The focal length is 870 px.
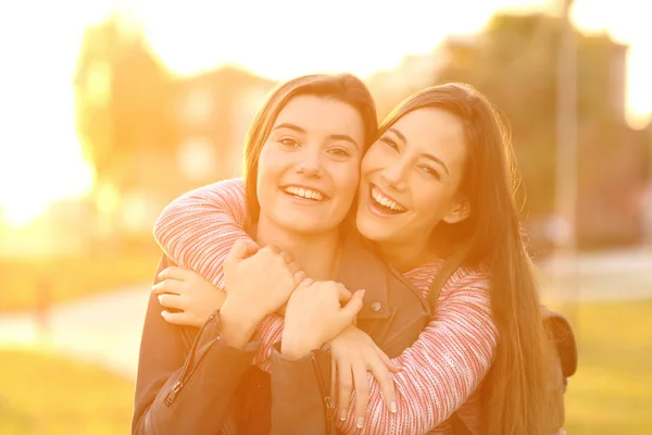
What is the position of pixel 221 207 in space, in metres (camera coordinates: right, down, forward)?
(-0.36, -0.04, 2.99)

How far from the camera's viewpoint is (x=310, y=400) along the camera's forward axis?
8.11 ft

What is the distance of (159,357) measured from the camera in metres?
2.71

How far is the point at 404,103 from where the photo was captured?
9.84 ft

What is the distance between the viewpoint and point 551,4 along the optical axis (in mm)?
19547

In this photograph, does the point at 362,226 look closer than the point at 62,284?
Yes

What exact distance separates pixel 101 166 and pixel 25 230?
22204 mm

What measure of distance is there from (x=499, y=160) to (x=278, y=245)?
801mm

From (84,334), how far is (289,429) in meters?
15.7

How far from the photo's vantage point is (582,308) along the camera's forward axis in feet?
68.0

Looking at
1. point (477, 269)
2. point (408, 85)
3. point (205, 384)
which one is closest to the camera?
point (205, 384)

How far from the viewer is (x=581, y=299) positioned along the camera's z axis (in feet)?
74.3

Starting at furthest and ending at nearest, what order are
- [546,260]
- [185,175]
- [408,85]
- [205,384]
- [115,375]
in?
[185,175], [546,260], [408,85], [115,375], [205,384]

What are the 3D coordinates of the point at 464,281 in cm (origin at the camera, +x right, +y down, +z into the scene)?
(46, 21, 289)

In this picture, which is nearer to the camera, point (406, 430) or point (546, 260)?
point (406, 430)

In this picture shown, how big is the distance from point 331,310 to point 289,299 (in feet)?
0.46

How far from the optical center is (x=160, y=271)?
117 inches

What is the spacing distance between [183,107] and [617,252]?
28.7 m

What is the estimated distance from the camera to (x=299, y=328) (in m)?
2.57

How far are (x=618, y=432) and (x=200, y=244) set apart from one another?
24.2 feet

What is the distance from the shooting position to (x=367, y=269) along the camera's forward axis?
2.88 metres

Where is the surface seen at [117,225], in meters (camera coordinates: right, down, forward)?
(-11.10, 0.43, 46.59)
